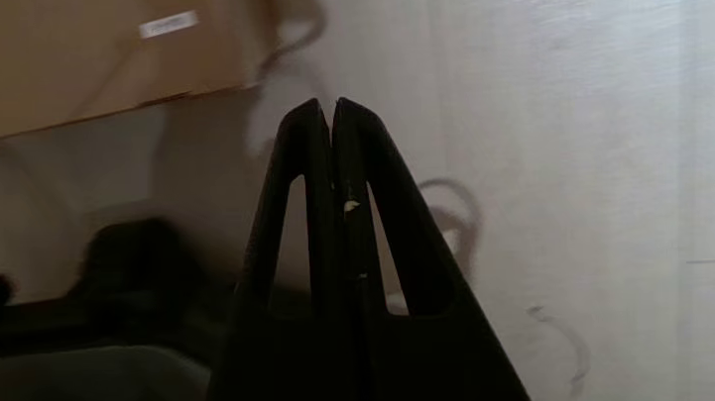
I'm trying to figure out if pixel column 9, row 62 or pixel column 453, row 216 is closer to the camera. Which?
Pixel column 9, row 62.

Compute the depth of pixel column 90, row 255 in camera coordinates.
61.7 centimeters.

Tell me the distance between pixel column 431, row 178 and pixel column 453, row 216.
4.4 centimeters.

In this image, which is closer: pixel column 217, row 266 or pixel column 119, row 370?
Pixel column 119, row 370.

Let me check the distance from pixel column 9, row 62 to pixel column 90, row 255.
22.8 centimeters.

